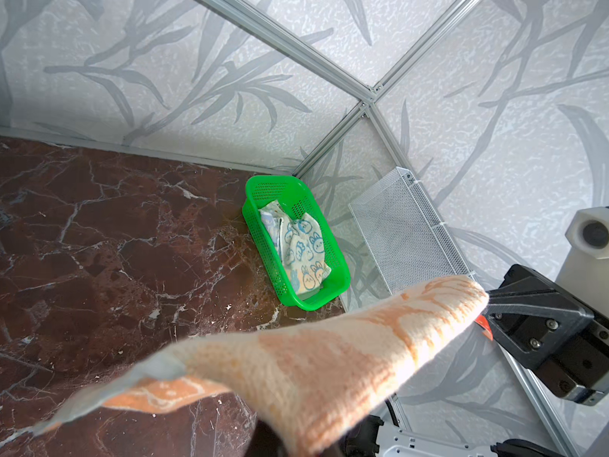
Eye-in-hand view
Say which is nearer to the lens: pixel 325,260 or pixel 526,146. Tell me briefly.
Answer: The nearer one is pixel 526,146.
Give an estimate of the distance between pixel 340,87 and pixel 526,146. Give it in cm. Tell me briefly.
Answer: Approximately 48.2 centimeters.
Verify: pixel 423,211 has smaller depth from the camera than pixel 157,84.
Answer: no
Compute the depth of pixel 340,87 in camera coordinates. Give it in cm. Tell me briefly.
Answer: 75.7 centimeters, roughly.
